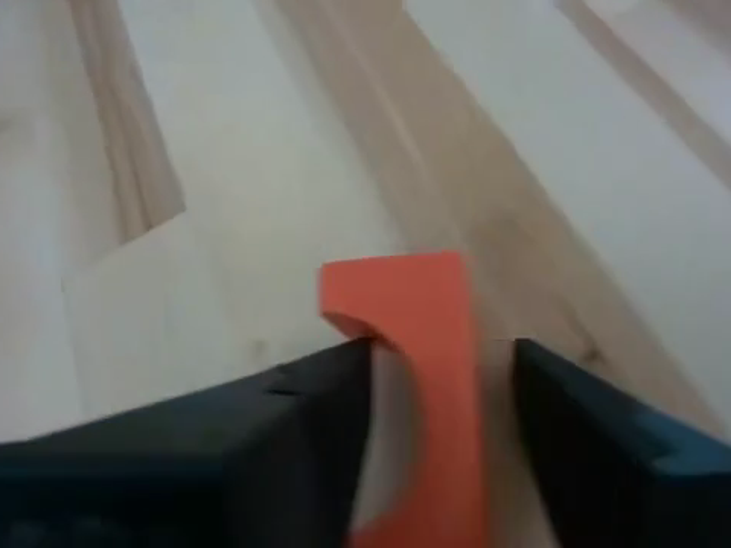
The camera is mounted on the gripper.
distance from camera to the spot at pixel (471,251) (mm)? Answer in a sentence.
The estimated depth of the spot at pixel (471,251) from the camera is 105 mm.
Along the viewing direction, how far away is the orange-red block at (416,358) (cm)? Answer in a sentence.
Relative to the camera, the orange-red block at (416,358) sits at a depth of 8.3 cm.
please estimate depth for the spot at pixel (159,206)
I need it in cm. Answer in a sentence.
The depth of the spot at pixel (159,206) is 13.4 cm.
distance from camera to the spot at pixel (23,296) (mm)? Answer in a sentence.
The camera sees the spot at pixel (23,296) at a depth of 136 mm.
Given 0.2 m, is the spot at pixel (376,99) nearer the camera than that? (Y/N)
Y
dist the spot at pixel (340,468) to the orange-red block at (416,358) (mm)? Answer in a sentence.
The Euclidean distance from the spot at pixel (340,468) to the orange-red block at (416,358) measures 21 mm.
